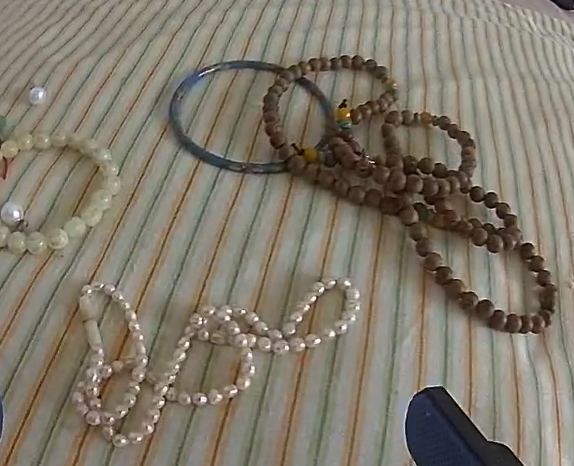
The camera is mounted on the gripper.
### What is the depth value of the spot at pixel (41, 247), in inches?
6.1 in

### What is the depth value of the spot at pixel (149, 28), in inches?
9.4 in

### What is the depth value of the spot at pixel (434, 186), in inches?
7.1 in

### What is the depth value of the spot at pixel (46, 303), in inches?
5.7 in

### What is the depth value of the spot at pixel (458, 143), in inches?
8.5 in

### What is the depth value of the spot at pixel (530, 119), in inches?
9.4 in

